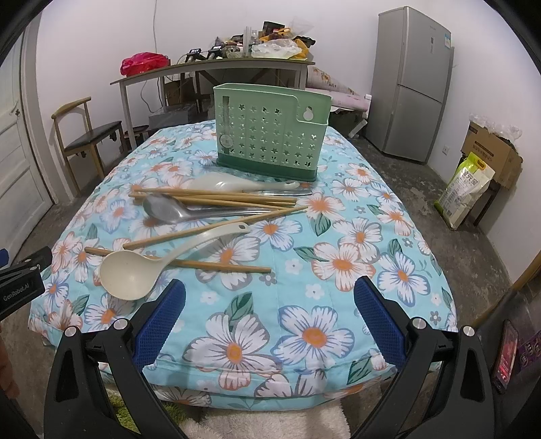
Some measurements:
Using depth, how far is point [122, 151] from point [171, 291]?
About 2144 millimeters.
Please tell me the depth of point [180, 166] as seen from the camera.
About 325 millimeters.
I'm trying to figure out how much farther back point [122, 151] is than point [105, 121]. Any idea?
About 366 millimeters.
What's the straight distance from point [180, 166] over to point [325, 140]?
About 318 millimeters.
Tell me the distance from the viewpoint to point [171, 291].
About 93 millimeters.
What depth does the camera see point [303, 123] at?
About 269 millimeters.
